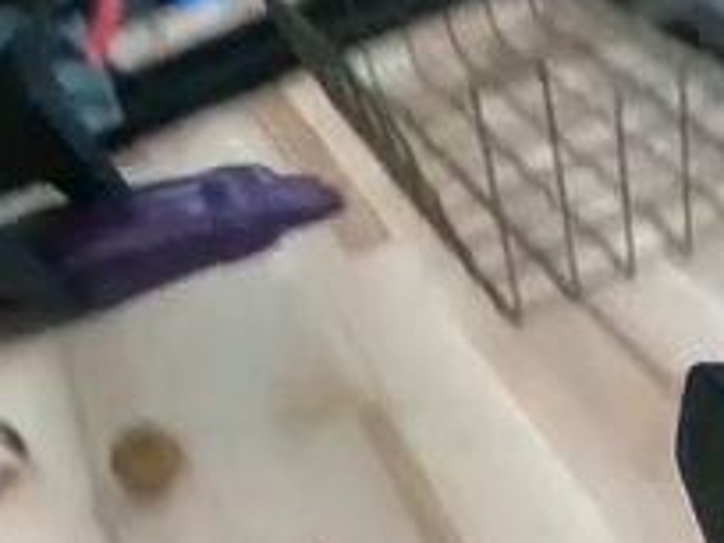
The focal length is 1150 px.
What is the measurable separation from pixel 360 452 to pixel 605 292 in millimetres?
121

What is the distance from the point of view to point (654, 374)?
44.1cm

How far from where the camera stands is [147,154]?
26.90 inches

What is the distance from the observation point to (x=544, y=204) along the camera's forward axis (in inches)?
21.26

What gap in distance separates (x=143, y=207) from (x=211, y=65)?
40.6 cm

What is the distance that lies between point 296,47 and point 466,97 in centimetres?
12.1

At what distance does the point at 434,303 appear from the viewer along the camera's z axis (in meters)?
0.505

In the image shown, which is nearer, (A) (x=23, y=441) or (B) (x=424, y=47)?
(A) (x=23, y=441)

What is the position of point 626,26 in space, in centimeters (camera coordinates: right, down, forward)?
(14.2, -13.4, 64.9)

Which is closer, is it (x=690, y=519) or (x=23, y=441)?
(x=690, y=519)

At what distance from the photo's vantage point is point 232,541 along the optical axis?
428mm

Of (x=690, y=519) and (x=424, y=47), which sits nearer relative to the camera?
(x=690, y=519)

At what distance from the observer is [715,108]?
56.5cm

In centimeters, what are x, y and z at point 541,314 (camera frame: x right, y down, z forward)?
(7.1, 1.7, 48.4)

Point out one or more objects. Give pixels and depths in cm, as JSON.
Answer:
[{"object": "eggplant", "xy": [189, 218], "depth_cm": 33.4}]

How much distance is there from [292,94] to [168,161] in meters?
0.086

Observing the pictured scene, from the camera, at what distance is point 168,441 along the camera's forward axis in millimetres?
462

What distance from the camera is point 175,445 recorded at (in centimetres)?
46.3
